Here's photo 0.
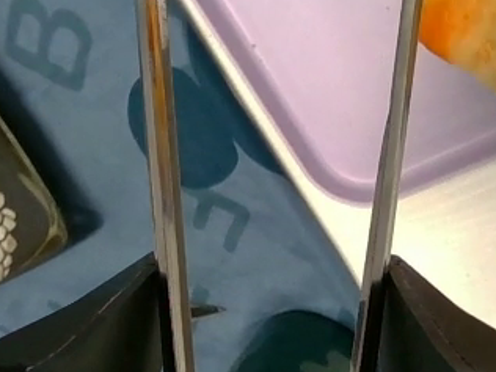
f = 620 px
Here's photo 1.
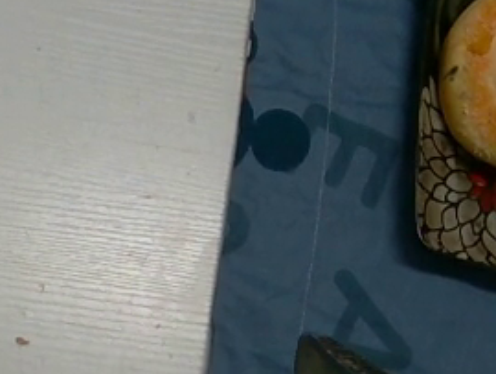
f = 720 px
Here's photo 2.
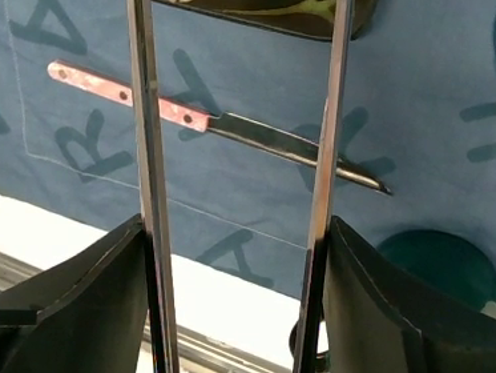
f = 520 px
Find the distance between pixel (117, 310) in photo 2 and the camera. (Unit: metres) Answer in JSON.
{"estimate_m": 0.112}

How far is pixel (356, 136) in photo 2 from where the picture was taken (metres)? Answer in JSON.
{"estimate_m": 0.294}

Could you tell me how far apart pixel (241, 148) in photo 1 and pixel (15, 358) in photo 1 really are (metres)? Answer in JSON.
{"estimate_m": 0.165}

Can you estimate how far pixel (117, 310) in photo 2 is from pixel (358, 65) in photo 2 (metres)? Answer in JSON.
{"estimate_m": 0.202}

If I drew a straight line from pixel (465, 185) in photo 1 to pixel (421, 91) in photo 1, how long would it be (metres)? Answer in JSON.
{"estimate_m": 0.057}

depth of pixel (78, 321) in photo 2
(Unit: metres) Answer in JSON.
{"estimate_m": 0.089}

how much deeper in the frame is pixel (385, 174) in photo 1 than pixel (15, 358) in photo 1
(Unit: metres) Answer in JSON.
{"estimate_m": 0.068}

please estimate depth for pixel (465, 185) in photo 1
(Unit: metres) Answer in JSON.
{"estimate_m": 0.422}

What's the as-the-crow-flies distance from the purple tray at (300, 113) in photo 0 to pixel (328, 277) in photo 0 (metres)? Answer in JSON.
{"estimate_m": 0.099}

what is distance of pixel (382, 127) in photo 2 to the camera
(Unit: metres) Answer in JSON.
{"estimate_m": 0.286}

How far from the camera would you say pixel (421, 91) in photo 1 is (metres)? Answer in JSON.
{"estimate_m": 0.414}

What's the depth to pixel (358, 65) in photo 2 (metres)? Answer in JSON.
{"estimate_m": 0.272}

